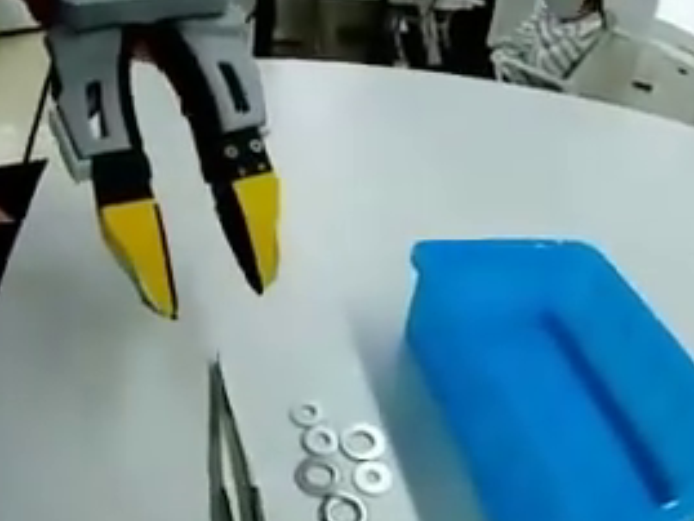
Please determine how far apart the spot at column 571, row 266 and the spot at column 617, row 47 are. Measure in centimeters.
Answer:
about 417.2 centimeters
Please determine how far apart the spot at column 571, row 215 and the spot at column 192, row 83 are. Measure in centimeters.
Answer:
about 35.4 centimeters
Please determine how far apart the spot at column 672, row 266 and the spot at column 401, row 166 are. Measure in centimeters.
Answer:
about 25.8 centimeters
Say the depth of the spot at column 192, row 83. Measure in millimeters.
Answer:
about 225 millimeters
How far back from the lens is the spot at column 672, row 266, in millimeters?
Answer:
about 420 millimeters
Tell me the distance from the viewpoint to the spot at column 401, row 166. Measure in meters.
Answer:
about 0.471 meters
